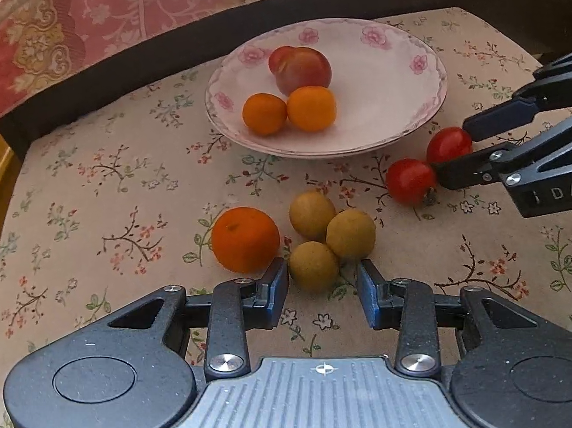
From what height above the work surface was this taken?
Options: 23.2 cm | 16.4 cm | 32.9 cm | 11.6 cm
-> 16.4 cm
